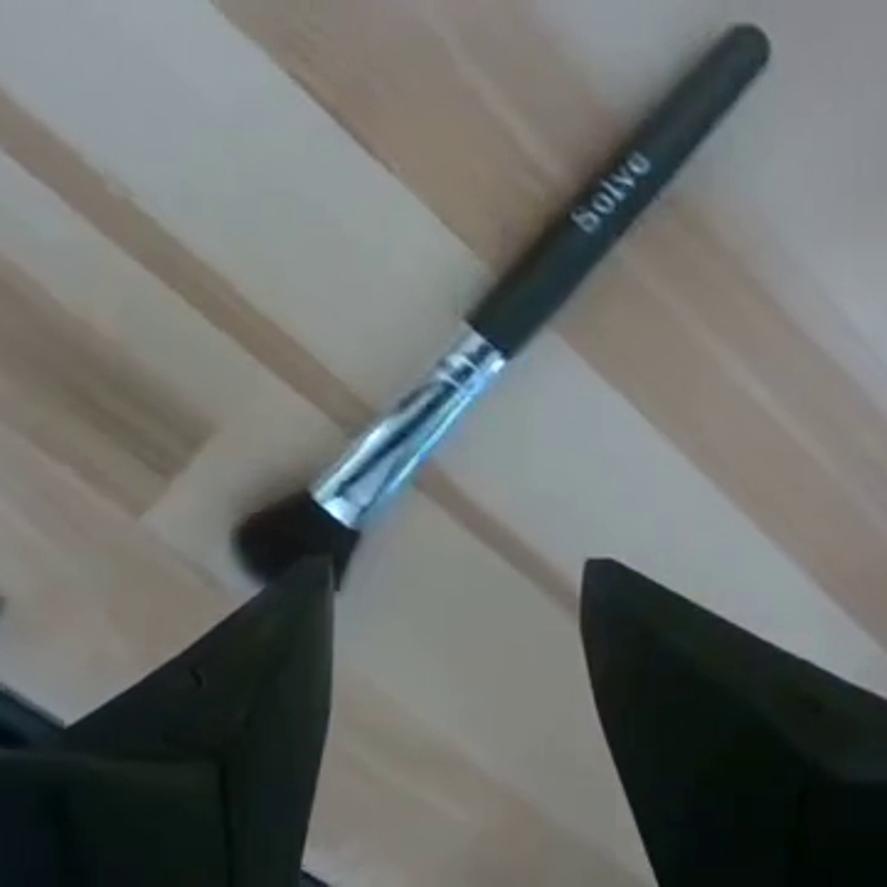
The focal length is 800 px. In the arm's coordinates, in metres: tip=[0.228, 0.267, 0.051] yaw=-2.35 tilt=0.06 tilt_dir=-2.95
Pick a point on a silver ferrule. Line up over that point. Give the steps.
Silver ferrule: at (365, 479)
Where the gripper would land: (422, 436)
Gap right in the image ≈ -0.011 m
Gap up in the image ≈ -0.010 m
Image right, in the arm's axes = (cos(yaw), sin(yaw)) = (cos(-2.35), sin(-2.35)) = (-0.703, -0.711)
Image up, in the arm's axes = (-sin(yaw), cos(yaw)) = (0.711, -0.703)
Move = gap right · image right + gap up · image up = -0.011 · (-0.703, -0.711) + (-0.010) · (0.711, -0.703) = (0.001, 0.015) m
New position = tip + move = (0.228, 0.267) + (0.001, 0.015) = (0.229, 0.282) m
Length of the move = √(0.001² + 0.015²) = 0.015 m
Already lined up (within 0.02 m)? 0.015 < 0.02, so yes
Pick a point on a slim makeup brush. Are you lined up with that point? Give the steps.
Slim makeup brush: at (311, 526)
Where the gripper would land: (422, 436)
Gap right in the image ≈ -0.023 m
Gap up in the image ≈ -0.021 m
Image right, in the arm's axes = (cos(yaw), sin(yaw)) = (cos(-2.35), sin(-2.35)) = (-0.703, -0.711)
Image up, in the arm's axes = (-sin(yaw), cos(yaw)) = (0.711, -0.703)
Move = gap right · image right + gap up · image up = -0.023 · (-0.703, -0.711) + (-0.021) · (0.711, -0.703) = (0.001, 0.031) m
New position = tip + move = (0.228, 0.267) + (0.001, 0.031) = (0.229, 0.298) m
Length of the move = √(0.001² + 0.031²) = 0.031 m
Lined up (within 0.02 m)? 0.031 ≥ 0.02, so no
